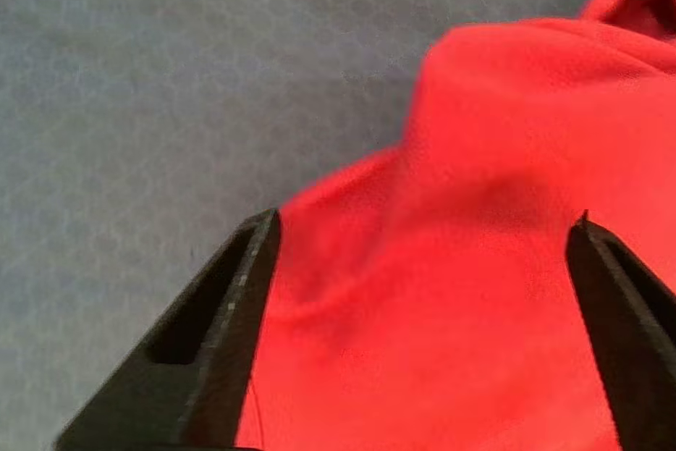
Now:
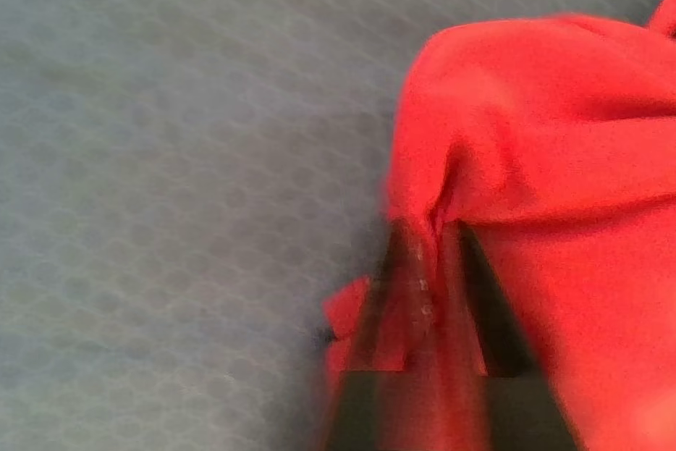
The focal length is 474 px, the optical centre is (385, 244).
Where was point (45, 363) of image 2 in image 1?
[51, 296]
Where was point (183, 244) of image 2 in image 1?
[174, 192]
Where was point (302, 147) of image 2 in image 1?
[279, 108]
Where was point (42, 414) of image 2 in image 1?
[47, 342]
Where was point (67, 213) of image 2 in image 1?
[71, 162]
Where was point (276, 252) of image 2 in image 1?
[257, 200]
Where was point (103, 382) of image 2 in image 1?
[102, 314]
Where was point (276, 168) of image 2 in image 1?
[256, 126]
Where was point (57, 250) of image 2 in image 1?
[61, 195]
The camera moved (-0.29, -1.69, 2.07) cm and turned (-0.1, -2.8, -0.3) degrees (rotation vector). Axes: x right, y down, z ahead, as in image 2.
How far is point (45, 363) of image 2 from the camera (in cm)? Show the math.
Match in image 1: (51, 296)
Lens distortion: small
With the camera's turn undone = (51, 296) rotated by (0.1, 2.8, 0.3) degrees = (84, 292)
Shift in y = 292 - 363 = -71 px
Pixels from centre = 292 - 244 = 48 px
Depth = (focal length * move down - pixels from centre * move ahead) / shift = (474 * (-1.69) - 48 * 2.07) / (-71) = (-801.06 - 99.36) / (-71) = -900.42 / (-71) = 12.7 cm
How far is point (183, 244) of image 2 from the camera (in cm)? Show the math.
Match in image 1: (174, 192)
Lens distortion: small
With the camera's turn undone = (174, 192) rotated by (0.1, 2.8, 0.3) degrees = (201, 191)
Shift in y = 191 - 244 = -53 px
Pixels from centre = 191 - 244 = -53 px
Depth = (focal length * move down - pixels from centre * move ahead) / shift = (474 * (-1.69) - (-53) * 2.07) / (-53) = (-801.06 - (-109.71)) / (-53) = -691.35 / (-53) = 13.0 cm
